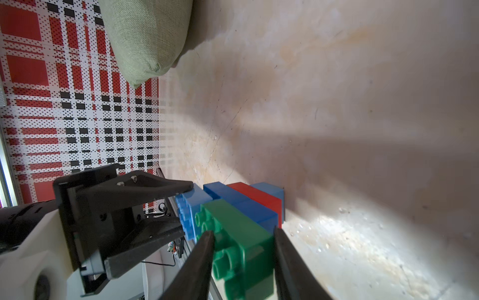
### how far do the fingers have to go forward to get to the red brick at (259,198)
Approximately 5 centimeters.

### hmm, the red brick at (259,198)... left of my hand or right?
Right.

